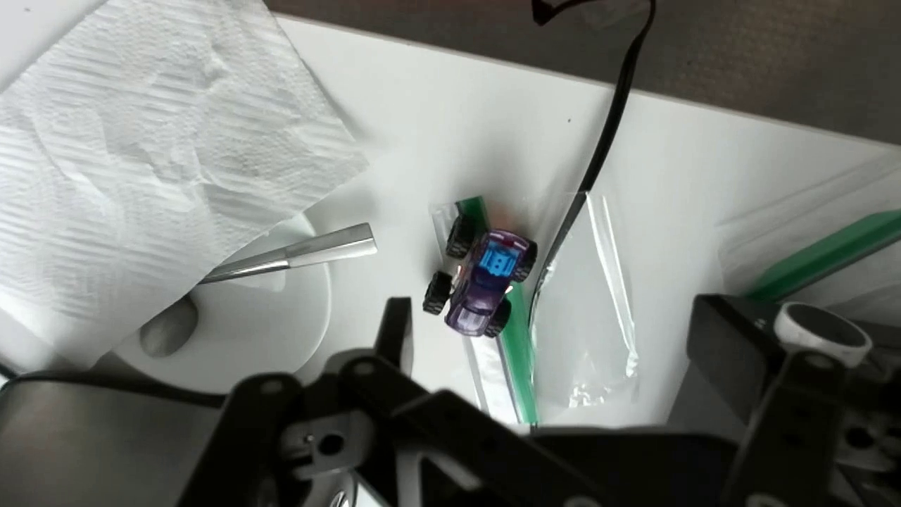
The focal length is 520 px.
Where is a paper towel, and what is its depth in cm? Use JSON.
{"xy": [155, 127], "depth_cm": 30.2}
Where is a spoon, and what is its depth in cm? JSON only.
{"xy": [310, 252], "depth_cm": 31.9}
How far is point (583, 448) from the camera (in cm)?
9.2
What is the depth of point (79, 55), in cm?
29.5
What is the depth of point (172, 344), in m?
0.353
